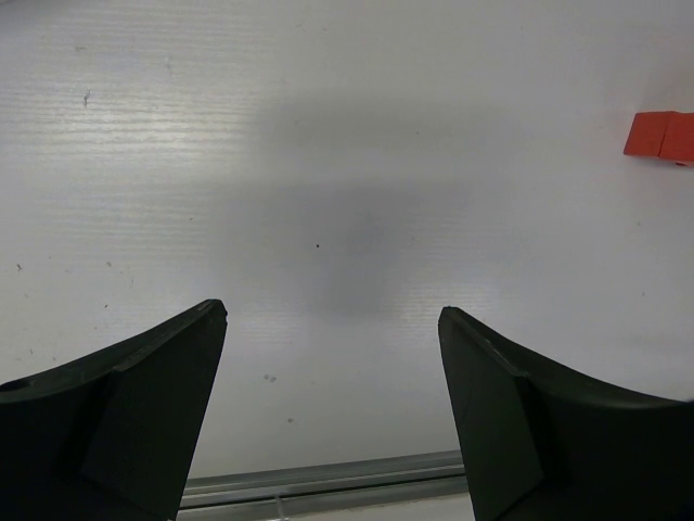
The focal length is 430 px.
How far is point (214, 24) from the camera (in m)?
0.239
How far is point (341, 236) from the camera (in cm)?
28.8
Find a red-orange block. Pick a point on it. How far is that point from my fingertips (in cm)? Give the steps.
Where the fingertips would meet: pixel (329, 312), depth: about 14.9 cm
Red-orange block: pixel (659, 137), depth: about 28.7 cm
Ahead = object depth - fingertip depth = 28.7 - 14.9 = 13.8 cm
Right of the fingertips: about 21.9 cm
Down from the fingertips: about -10.3 cm
Straight-line distance = sqrt(ahead^2 + right^2 + down^2) = sqrt(13.8^2 + 21.9^2 + (-10.3)^2) = 27.9 cm
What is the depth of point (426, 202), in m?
0.292
